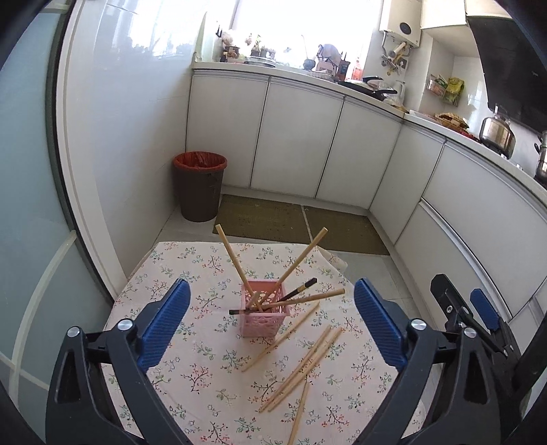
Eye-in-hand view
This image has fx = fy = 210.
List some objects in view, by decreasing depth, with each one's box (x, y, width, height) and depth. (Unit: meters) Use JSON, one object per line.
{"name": "green floor mat", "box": [304, 206, 85, 49], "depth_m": 1.220}
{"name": "green floor mat", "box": [215, 195, 95, 49], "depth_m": 1.138}
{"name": "black frying pan", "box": [339, 76, 59, 25], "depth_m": 0.994}
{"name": "brown trash can", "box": [173, 151, 54, 71], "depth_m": 0.869}
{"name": "wooden chopstick", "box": [268, 327, 75, 85], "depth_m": 0.355}
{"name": "pink plastic basket", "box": [239, 280, 51, 58], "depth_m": 0.342}

